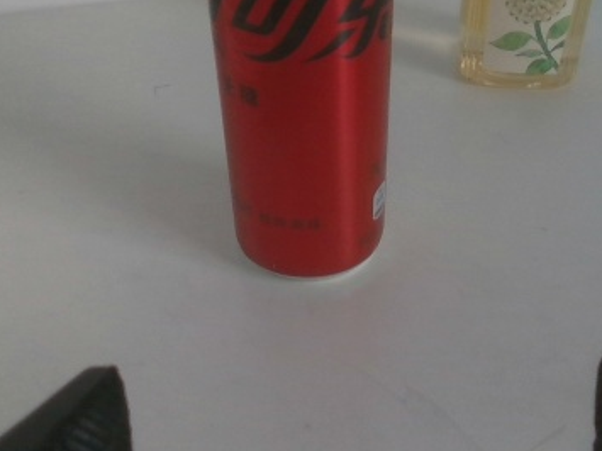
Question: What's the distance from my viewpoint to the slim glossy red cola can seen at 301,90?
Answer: 9.2 inches

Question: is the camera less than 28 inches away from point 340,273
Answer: yes

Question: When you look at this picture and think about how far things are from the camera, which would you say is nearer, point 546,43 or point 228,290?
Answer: point 228,290

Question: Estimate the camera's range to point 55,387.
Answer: 9.7 inches

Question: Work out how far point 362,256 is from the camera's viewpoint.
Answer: 11.2 inches

